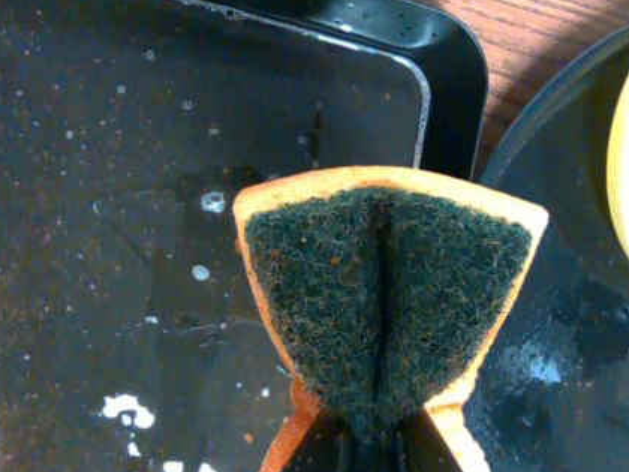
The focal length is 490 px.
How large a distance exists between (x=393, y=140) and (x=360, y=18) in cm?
5.1

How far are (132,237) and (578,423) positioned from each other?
0.240 metres

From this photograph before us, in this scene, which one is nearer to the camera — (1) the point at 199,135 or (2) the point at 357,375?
(2) the point at 357,375

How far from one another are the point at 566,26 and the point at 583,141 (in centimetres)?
5.7

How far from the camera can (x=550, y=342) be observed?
237mm

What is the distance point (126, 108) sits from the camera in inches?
7.53

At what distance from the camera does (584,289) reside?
239 millimetres

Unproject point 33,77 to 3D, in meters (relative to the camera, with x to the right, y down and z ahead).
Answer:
(-0.099, -0.056, 0.185)

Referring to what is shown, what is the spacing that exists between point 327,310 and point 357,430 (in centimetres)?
2.0

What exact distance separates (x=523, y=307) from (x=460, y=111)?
4.16 inches

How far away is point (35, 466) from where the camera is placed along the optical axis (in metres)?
0.197

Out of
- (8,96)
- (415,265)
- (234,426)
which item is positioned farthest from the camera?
(234,426)

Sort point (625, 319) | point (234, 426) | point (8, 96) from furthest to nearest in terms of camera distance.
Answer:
point (625, 319) → point (234, 426) → point (8, 96)

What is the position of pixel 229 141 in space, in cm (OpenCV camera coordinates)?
(-3.3, -3.7, 19.9)

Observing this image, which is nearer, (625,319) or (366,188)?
(366,188)

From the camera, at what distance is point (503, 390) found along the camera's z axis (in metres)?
0.234

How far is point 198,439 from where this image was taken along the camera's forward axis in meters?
0.208

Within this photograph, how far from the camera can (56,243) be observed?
191 millimetres

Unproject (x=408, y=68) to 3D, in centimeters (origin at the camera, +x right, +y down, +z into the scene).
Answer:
(4.1, -7.3, 20.9)

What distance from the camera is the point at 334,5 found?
0.181 meters

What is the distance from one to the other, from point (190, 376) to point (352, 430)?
141 millimetres

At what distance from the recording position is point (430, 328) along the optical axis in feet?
0.261

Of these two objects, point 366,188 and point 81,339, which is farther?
point 81,339
